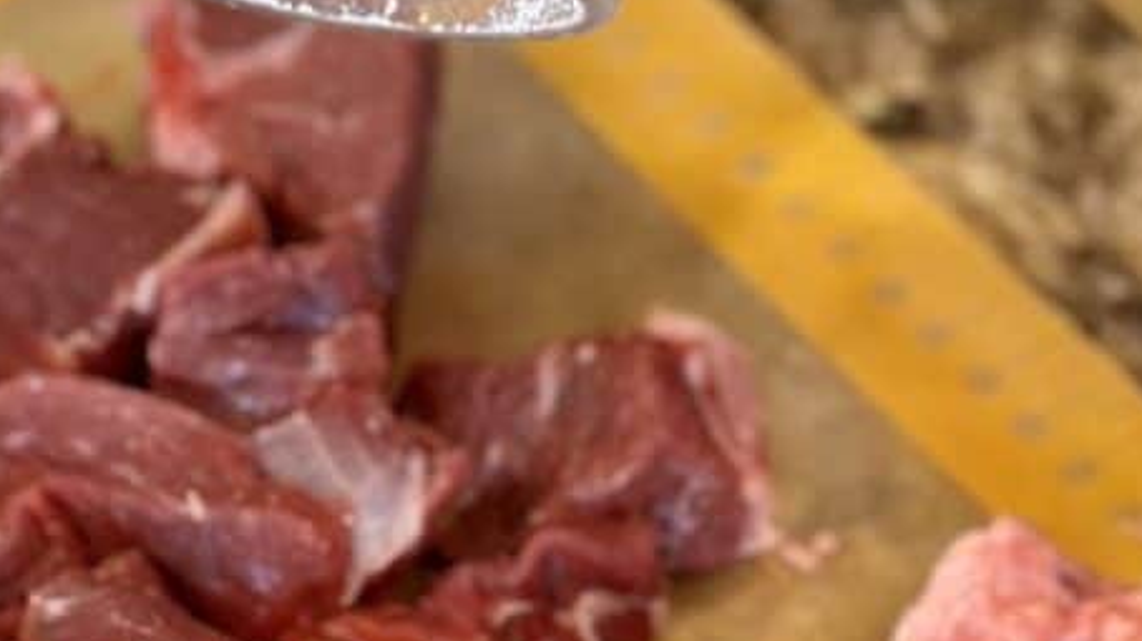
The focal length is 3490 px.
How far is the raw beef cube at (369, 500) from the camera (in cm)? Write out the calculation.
Edges: (316, 394), (422, 549)
Actual size ≈ 2.1 cm
Size in the image = √((422 - 316)² + (549 - 394)²) = 188 px
Distance = focal length × actual size / size in the image = 3490 × 2.1 / 188 = 39.0 cm
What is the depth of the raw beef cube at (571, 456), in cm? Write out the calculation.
Edges: (414, 406), (755, 406)
Actual size ≈ 4.0 cm
Size in the image = 755 - 414 = 341 px
Distance = focal length × actual size / size in the image = 3490 × 4.0 / 341 = 40.9 cm
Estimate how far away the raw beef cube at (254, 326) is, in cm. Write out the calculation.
Edges: (146, 342), (390, 342)
Actual size ≈ 2.9 cm
Size in the image = 390 - 146 = 244 px
Distance = focal length × actual size / size in the image = 3490 × 2.9 / 244 = 41.5 cm
